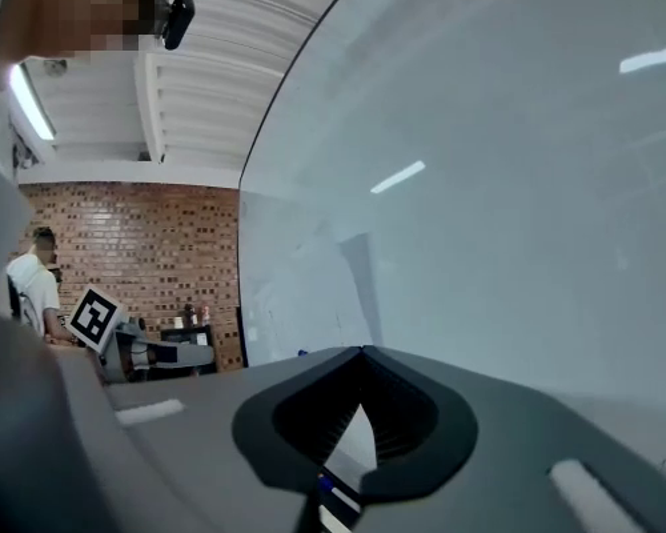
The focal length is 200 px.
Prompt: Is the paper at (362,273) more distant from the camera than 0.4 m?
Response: no

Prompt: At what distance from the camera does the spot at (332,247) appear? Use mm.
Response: 222 mm

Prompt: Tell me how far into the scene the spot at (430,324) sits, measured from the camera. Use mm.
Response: 125 mm

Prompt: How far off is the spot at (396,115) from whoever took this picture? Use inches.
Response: 5.4 in

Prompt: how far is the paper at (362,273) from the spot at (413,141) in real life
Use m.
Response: 0.119 m

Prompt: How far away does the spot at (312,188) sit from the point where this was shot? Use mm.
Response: 259 mm

